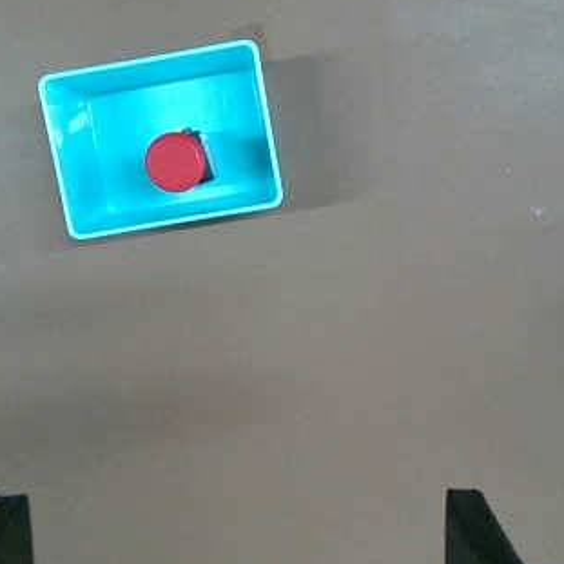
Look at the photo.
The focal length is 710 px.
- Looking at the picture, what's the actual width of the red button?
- about 1.5in
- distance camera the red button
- about 17.7in
